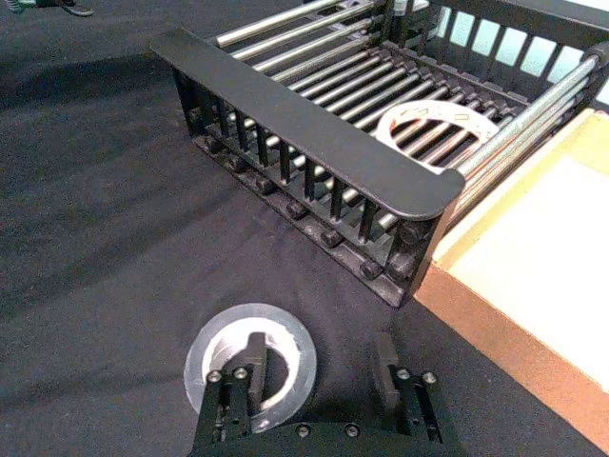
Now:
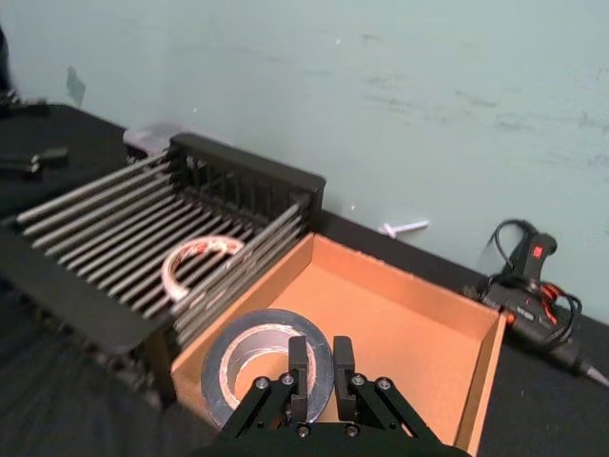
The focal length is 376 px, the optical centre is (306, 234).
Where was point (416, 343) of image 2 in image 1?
out of view
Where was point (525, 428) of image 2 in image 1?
out of view
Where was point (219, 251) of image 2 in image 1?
[441, 121]
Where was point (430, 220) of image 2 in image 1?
out of view
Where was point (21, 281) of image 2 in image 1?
[248, 104]
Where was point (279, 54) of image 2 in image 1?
out of view
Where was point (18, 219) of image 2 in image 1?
[219, 41]
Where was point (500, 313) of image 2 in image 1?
out of view
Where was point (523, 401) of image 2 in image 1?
out of view
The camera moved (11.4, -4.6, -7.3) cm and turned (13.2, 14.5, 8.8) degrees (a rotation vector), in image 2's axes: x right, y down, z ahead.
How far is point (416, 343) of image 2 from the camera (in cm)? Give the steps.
In image 1: out of view, so can't triangulate
Depth by eye ≈ 34.4 cm
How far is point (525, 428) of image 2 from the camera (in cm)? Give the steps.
In image 1: out of view, so can't triangulate
Depth by eye ≈ 28.5 cm
